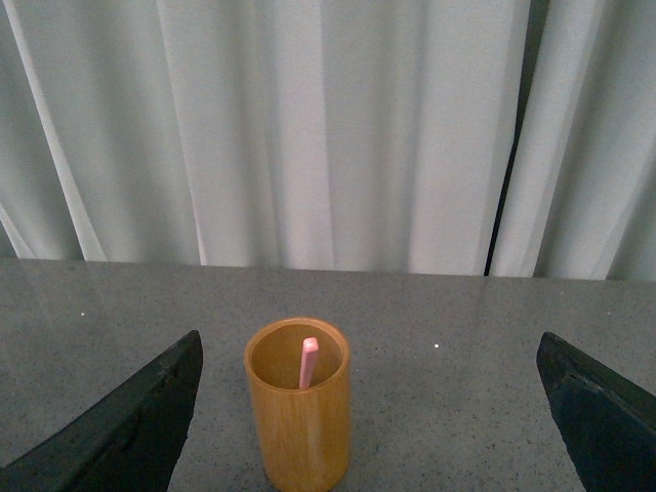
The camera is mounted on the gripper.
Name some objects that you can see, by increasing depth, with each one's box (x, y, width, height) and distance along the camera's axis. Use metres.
- pink stick: [299, 337, 20, 52], 0.211 m
- orange cup: [244, 318, 107, 174], 0.300 m
- white curtain: [0, 0, 656, 279], 0.523 m

